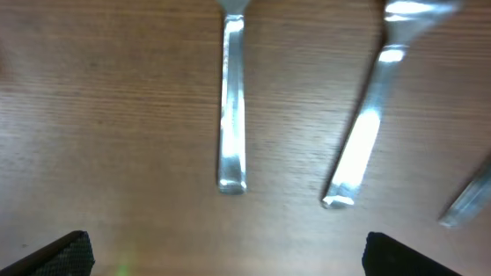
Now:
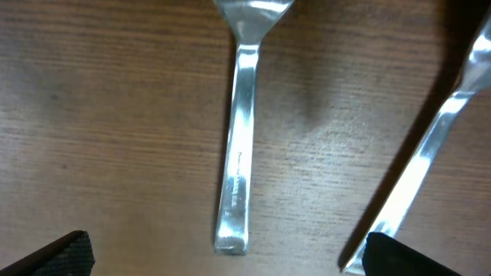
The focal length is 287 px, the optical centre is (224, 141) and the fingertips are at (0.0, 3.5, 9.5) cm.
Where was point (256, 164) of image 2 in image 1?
[248, 113]
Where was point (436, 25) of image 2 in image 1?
out of view
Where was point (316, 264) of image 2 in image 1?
[302, 200]
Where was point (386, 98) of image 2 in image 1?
[342, 54]
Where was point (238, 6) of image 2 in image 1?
out of view
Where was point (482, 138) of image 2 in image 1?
[421, 84]
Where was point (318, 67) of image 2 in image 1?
[287, 31]
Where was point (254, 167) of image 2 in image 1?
[246, 115]
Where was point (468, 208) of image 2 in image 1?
[420, 144]
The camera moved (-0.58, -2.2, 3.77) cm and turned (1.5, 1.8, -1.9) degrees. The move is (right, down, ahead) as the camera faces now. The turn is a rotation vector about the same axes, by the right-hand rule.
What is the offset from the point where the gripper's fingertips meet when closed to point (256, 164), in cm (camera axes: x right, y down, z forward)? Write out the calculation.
In image 1: (248, 113)
Lens distortion: small
Corrected for the turn = (248, 113) rotated by (-1.5, -1.8, 1.9) degrees = (240, 121)
Shift in y = 121 − 164 = -43 px
Pixels from centre = 121 − 141 = -20 px
Depth = (focal length × move down − pixels from centre × move ahead) / shift = (287 × (-2.2) − (-20) × 3.77) / (-43) = (-631.4 − (-75.4)) / (-43) = -556 / (-43) = 12.9 cm
Right of the camera = (x − centre x) × depth / focal length = (256 − 224) × 12.9 / 287 = 1.4 cm
Down from the camera = (y − centre y) × depth / focal length = (164 − 141) × 12.9 / 287 = 1.0 cm
From the fingertips = (right, down, depth) − fingertips = (1.4, 1.0, 12.9) − (0.0, 3.5, 9.5) = (1.4, -2.5, 3.4) cm
Between the fingers? no
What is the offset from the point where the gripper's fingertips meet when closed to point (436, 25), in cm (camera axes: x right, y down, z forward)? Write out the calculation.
In image 1: out of view, so can't triangulate
Depth ≈ 9.4 cm
Right of the camera ≈ 7.1 cm
Down from the camera ≈ -3.8 cm
From the fingertips = (right, down, depth) − fingertips = (7.1, -3.8, 9.4) − (0.0, 3.5, 9.5) = (7.1, -7.3, -0.1) cm
Between the fingers? no
